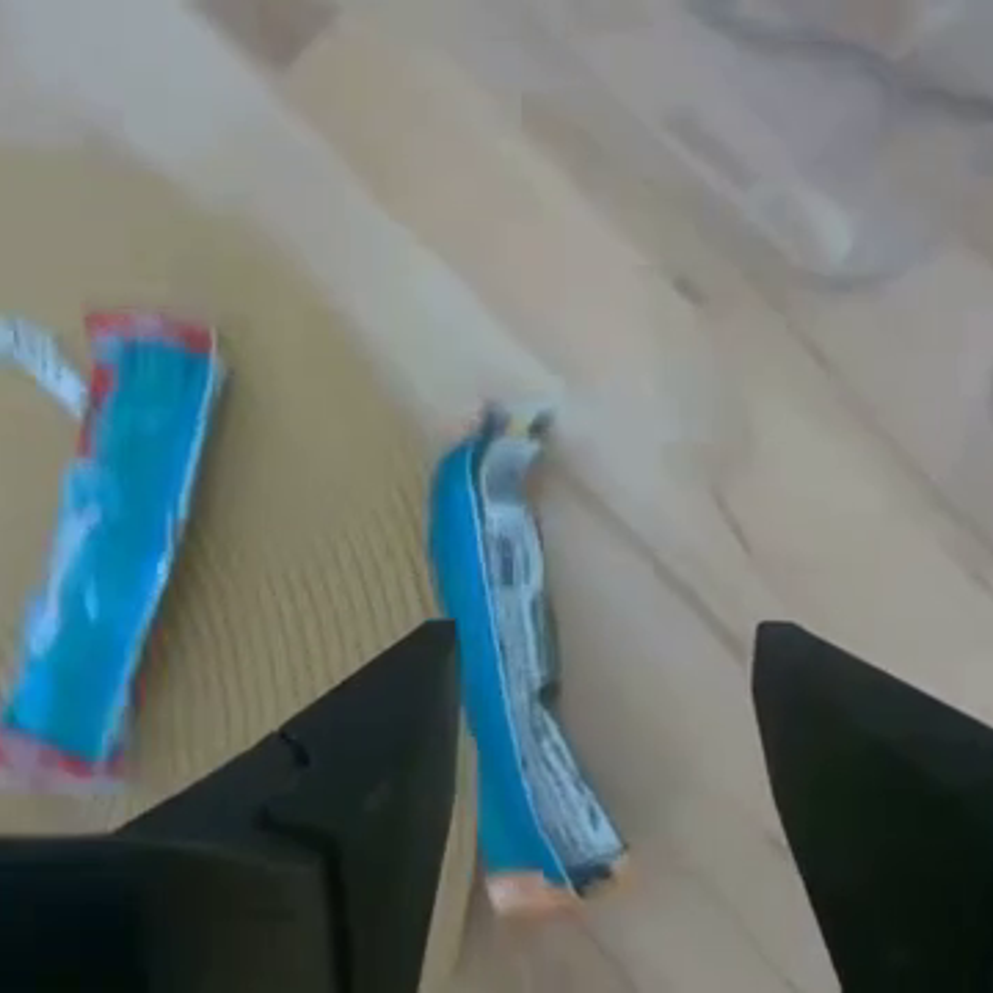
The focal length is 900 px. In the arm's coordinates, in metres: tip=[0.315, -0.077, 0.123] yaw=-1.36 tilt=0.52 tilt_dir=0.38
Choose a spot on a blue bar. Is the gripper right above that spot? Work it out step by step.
Blue bar: at (517, 660)
Going straight down, the gripper lands at: (611, 646)
Gap right in the image ≈ -0.023 m
Gap up in the image ≈ -0.004 m
Image right, in the arm's axes = (cos(yaw), sin(yaw)) = (cos(-1.36), sin(-1.36)) = (0.209, -0.978)
Image up, in the arm's axes = (-sin(yaw), cos(yaw)) = (0.978, 0.209)
Move = gap right × image right + gap up × image up = -0.023 × (0.209, -0.978) + (-0.004) × (0.978, 0.209) = (-0.009, 0.022) m
New position = tip + move = (0.315, -0.077) + (-0.009, 0.022) = (0.306, -0.055) m
Distance to move = √((-0.009)² + 0.022²) = 0.024 m
Lined up (within 0.02 m)? 0.024 ≥ 0.02, so no
